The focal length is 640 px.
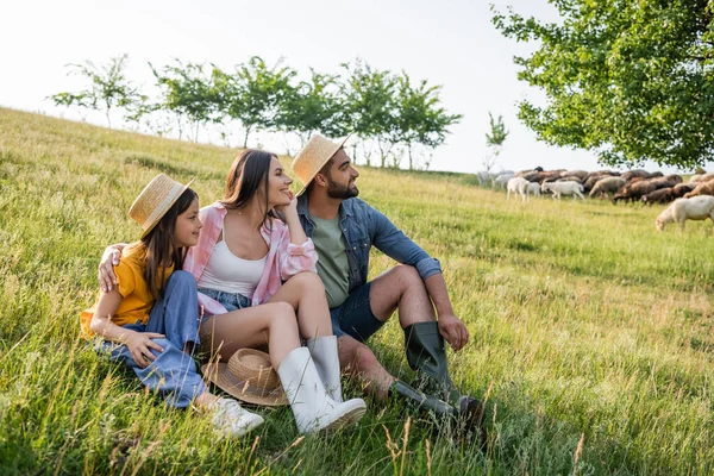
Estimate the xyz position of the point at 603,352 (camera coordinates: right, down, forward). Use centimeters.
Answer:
(218, 101, 568)

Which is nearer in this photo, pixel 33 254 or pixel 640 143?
pixel 33 254

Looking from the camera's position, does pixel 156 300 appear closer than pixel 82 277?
Yes

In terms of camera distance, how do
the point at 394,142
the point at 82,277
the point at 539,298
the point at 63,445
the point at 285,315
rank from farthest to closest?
the point at 394,142, the point at 539,298, the point at 82,277, the point at 285,315, the point at 63,445

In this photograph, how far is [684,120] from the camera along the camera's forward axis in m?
12.9

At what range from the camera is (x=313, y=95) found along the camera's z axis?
41.9 meters

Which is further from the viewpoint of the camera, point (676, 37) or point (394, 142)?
point (394, 142)

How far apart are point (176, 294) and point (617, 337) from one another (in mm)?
4767

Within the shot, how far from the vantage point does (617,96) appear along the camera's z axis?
13.4 metres

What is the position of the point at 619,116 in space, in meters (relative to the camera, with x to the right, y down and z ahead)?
(5.50, -2.56, 13.46)

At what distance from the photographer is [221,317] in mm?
3641

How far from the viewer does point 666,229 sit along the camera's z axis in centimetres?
1756

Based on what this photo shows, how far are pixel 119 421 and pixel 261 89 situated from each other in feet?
130

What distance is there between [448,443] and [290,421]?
80cm

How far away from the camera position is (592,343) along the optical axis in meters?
5.95

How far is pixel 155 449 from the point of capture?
93.4 inches

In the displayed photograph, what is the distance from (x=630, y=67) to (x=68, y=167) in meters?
10.7

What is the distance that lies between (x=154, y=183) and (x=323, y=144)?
1195 millimetres

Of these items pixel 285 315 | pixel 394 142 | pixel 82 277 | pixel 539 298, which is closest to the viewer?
pixel 285 315

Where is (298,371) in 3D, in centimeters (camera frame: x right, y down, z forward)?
(-30, 67, 323)

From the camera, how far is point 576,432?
386 centimetres

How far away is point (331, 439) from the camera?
3.05m

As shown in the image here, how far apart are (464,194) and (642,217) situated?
19.1ft
